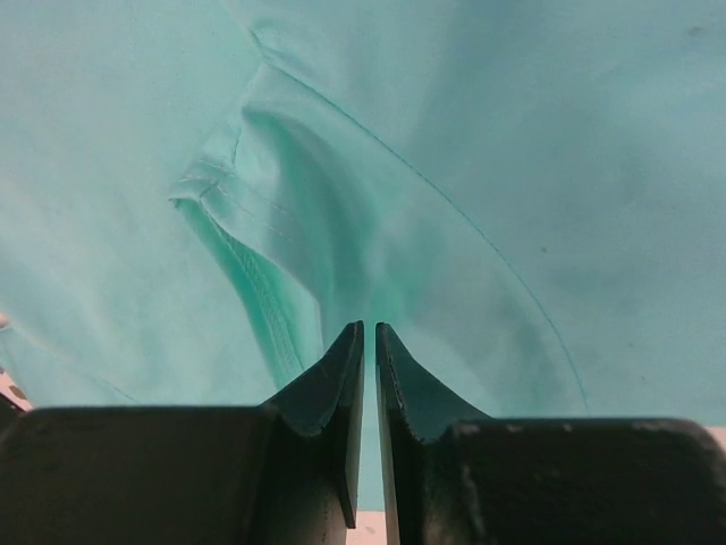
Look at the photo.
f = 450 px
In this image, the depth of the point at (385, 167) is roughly 15.7 cm.
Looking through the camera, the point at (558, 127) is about 13.9 cm away.
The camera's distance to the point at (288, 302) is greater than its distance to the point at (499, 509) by 16.3 cm.
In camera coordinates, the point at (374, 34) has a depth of 13.7 cm.
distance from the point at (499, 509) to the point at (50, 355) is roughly 30.9 cm
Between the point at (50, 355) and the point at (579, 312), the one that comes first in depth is the point at (579, 312).
